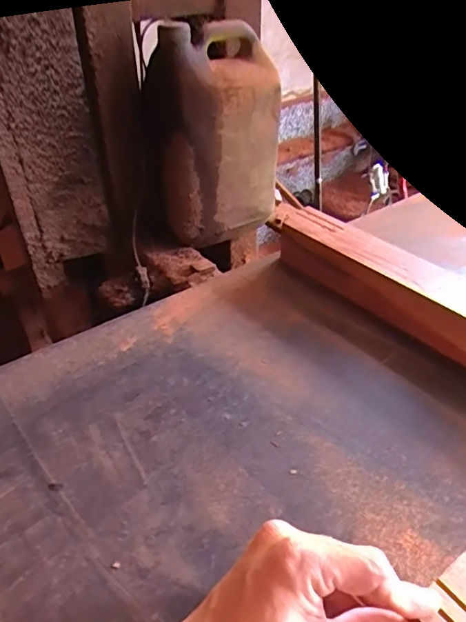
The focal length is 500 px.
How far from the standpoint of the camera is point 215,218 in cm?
72.5

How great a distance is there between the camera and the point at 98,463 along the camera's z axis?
401mm

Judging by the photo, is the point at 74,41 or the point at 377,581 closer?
the point at 377,581

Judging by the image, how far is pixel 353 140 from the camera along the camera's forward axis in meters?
1.81

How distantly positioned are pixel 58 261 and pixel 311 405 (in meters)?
0.46

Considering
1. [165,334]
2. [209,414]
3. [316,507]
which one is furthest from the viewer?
[165,334]

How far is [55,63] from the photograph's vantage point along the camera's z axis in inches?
23.87

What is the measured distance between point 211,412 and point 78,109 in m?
0.45

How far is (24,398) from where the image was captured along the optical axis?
45.3 cm

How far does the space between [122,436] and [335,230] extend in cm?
33.2

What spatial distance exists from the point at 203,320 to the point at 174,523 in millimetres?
230

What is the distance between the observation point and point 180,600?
32.1 cm

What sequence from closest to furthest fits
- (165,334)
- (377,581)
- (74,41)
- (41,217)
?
(377,581), (165,334), (74,41), (41,217)

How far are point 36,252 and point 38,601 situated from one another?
0.49 metres

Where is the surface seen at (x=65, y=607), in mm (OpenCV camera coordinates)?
(-107, 190, 319)

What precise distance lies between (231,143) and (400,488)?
0.48m

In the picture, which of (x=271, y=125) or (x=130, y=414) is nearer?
(x=130, y=414)

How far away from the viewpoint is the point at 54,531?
357 mm

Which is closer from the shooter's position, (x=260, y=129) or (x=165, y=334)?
(x=165, y=334)

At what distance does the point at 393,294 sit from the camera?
507 mm

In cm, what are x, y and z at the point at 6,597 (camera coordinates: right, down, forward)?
(-14.6, 18.5, 32.2)

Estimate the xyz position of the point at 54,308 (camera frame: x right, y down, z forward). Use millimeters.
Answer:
(-279, -4, 781)

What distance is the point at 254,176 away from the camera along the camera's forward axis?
2.366 ft
